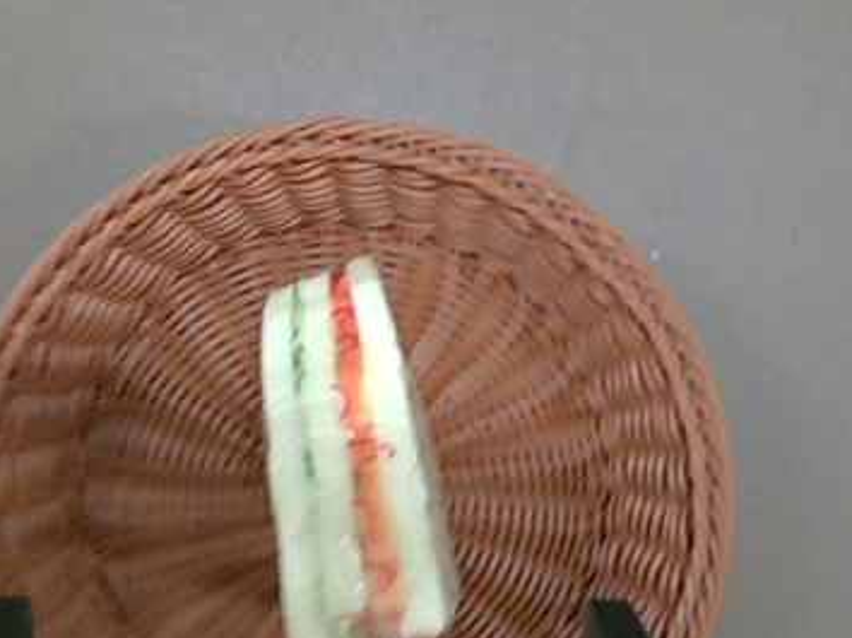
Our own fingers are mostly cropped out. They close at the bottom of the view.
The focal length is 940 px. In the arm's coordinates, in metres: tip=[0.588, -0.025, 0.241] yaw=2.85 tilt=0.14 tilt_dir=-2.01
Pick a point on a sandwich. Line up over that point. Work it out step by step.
Sandwich: pixel (345, 461)
Going straight down, the gripper lands at: (336, 466)
Gap right in the image ≈ 0.003 m
Gap up in the image ≈ 0.002 m
Image right, in the arm's axes = (cos(yaw), sin(yaw)) = (cos(2.85), sin(2.85)) = (-0.958, 0.287)
Image up, in the arm's axes = (-sin(yaw), cos(yaw)) = (-0.287, -0.958)
Move = gap right × image right + gap up × image up = 0.003 × (-0.958, 0.287) + 0.002 × (-0.287, -0.958) = (-0.003, -0.001) m
Goal = tip + move = (0.588, -0.025) + (-0.003, -0.001) = (0.585, -0.026) m
Length of the move = √((-0.003)² + (-0.001)²) = 0.003 m
Lined up before the move (within 0.02 m)? 0.003 < 0.02, so yes
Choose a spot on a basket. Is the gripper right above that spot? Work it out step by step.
Basket: pixel (90, 424)
Going straight down, the gripper lands at: (336, 466)
Gap right in the image ≈ -0.104 m
Gap up in the image ≈ 0.002 m
Image right, in the arm's axes = (cos(yaw), sin(yaw)) = (cos(2.85), sin(2.85)) = (-0.958, 0.287)
Image up, in the arm's axes = (-sin(yaw), cos(yaw)) = (-0.287, -0.958)
Move = gap right × image right + gap up × image up = -0.104 × (-0.958, 0.287) + 0.002 × (-0.287, -0.958) = (0.099, -0.032) m
Goal = tip + move = (0.588, -0.025) + (0.099, -0.032) = (0.687, -0.057) m
Length of the move = √(0.099² + (-0.032)²) = 0.104 m
Lined up (within 0.02 m)? 0.104 ≥ 0.02, so no
